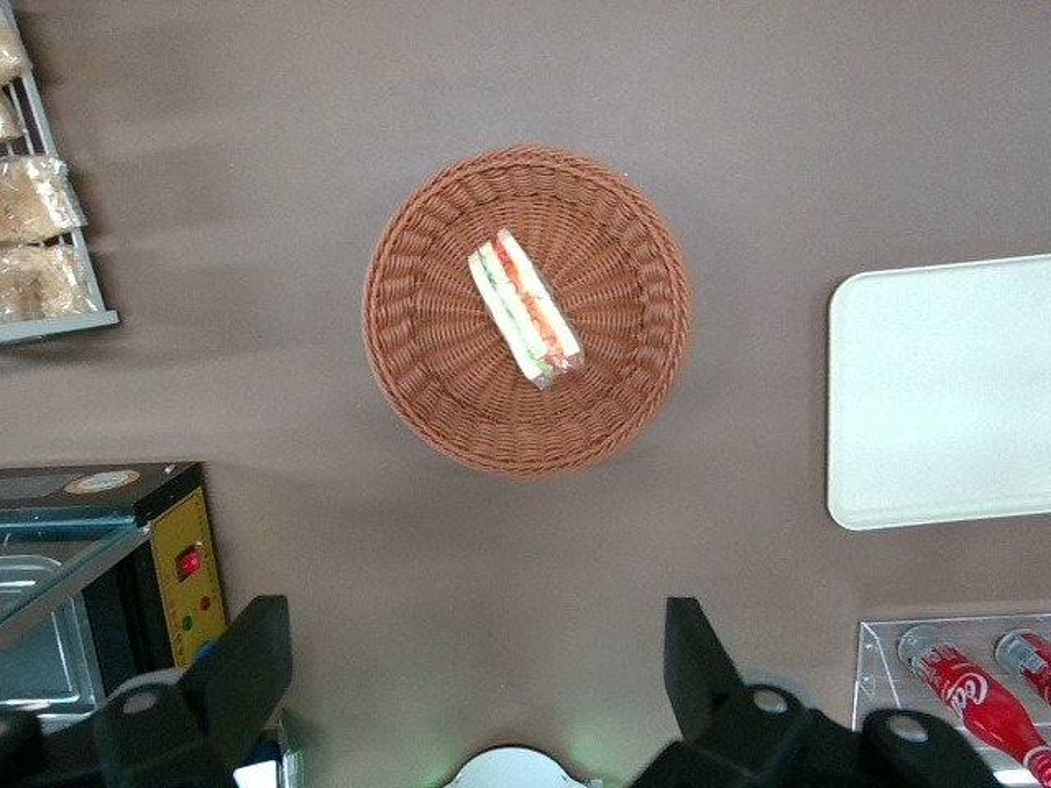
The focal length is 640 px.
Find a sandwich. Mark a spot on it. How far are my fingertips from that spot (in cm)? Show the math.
Where the fingertips would meet: pixel (482, 606), depth: about 16.3 cm
Sandwich: pixel (526, 309), depth: about 51.8 cm
Ahead = object depth - fingertip depth = 51.8 - 16.3 = 35.5 cm
Right of the fingertips: about 0.9 cm
Down from the fingertips: about -12.8 cm
Straight-line distance = sqrt(ahead^2 + right^2 + down^2) = sqrt(35.5^2 + 0.9^2 + (-12.8)^2) = 37.7 cm
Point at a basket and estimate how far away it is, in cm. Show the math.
Location: (411, 378)
Edge pixels: (497, 150), (555, 472)
Size in pixels = sqrt((555 - 497)^2 + (472 - 150)^2) = 327 px
Actual size: about 28.9 cm
Distance = focal length * actual size / size in pixels = 640 * 28.9 / 327 = 56.6 cm
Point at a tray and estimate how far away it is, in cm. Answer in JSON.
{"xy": [936, 386], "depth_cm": 63.3}
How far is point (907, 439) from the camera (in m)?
0.646
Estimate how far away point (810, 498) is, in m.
0.664
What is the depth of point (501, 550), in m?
0.679
